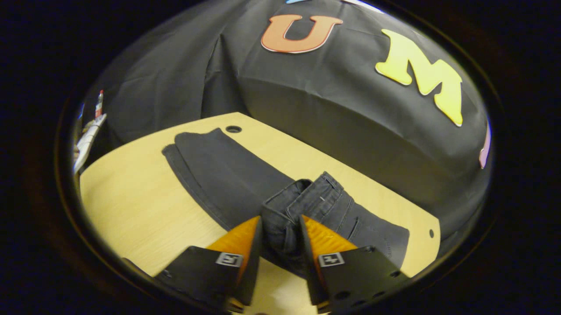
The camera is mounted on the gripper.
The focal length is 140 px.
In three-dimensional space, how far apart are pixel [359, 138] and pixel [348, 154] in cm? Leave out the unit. 7.4
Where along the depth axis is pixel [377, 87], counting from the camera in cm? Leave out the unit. 26.4
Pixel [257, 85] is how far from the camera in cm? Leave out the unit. 47.3
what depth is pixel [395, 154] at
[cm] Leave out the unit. 32.3
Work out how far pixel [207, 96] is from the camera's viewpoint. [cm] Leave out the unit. 55.0
